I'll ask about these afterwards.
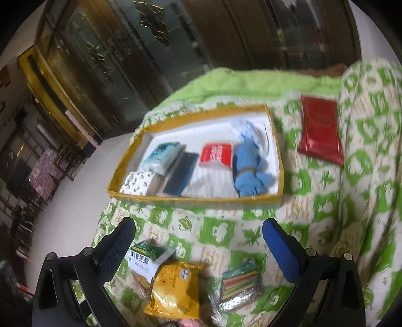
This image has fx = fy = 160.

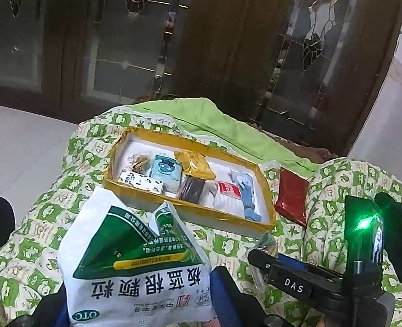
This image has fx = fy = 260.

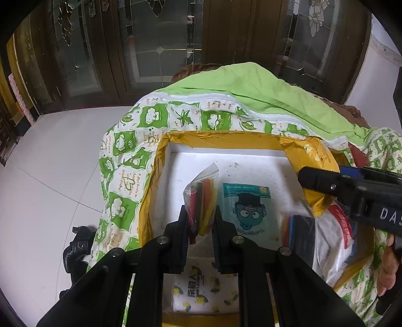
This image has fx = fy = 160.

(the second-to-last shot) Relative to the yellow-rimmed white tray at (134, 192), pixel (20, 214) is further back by 42cm.
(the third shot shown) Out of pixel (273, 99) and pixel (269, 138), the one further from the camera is pixel (273, 99).
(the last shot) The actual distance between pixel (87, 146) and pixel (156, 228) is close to 102cm.
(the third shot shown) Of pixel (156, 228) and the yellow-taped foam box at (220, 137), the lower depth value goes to pixel (156, 228).
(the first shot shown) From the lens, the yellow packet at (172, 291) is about 13cm away.
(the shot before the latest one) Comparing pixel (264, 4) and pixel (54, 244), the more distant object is pixel (264, 4).
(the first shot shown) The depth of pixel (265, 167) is 21cm.
